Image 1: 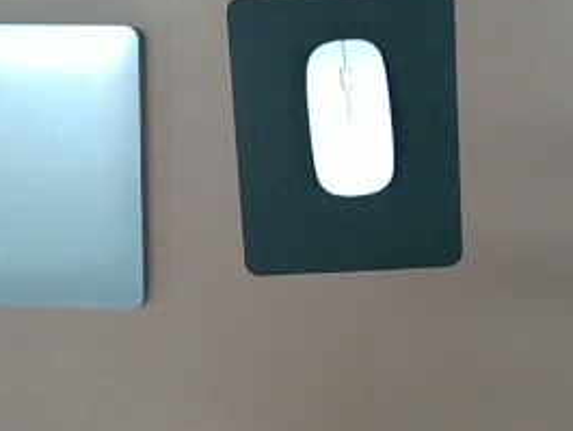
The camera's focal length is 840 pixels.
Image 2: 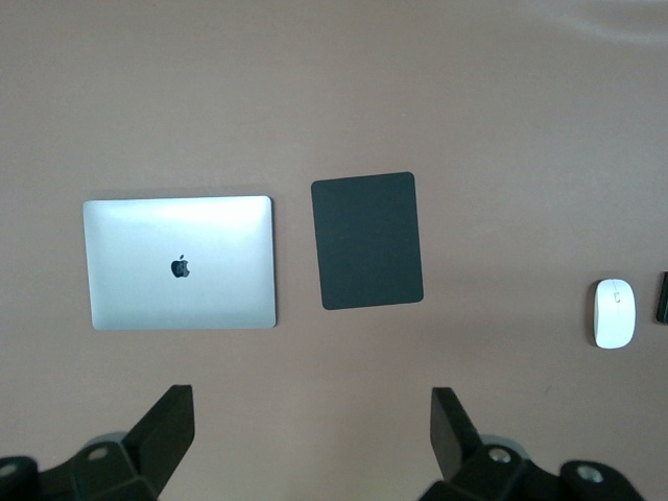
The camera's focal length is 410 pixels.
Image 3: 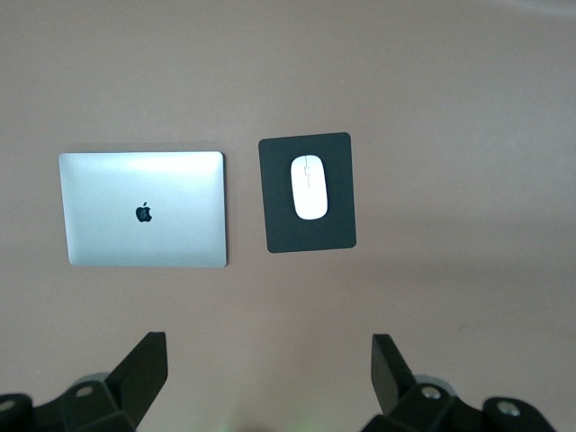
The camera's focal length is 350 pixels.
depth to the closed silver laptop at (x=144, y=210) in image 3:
64 cm
